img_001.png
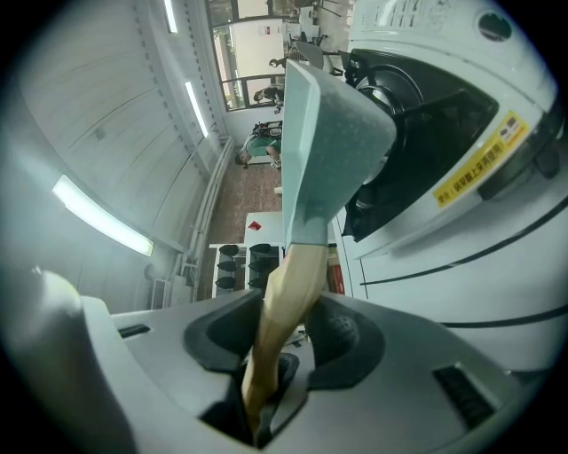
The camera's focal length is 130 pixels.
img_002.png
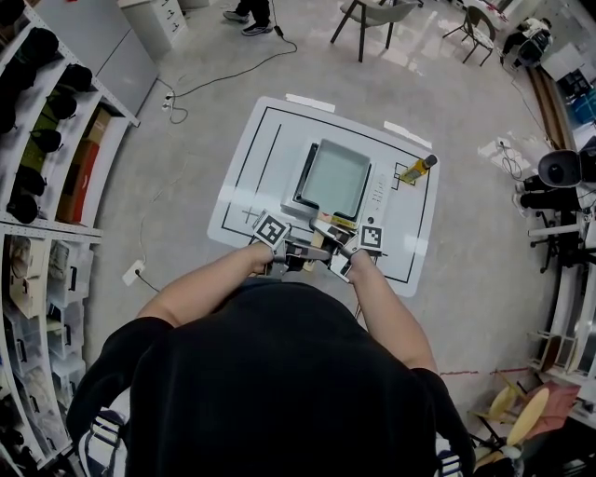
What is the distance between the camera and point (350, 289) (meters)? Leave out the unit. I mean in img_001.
0.35
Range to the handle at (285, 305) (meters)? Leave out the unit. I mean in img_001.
0.07
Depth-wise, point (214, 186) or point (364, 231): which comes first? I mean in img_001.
point (364, 231)
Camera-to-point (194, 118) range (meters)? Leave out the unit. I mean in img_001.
2.13
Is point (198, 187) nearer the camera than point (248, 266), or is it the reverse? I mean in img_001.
point (248, 266)
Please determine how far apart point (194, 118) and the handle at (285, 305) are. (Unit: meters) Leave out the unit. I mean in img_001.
3.73
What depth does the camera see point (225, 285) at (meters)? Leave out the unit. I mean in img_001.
1.41
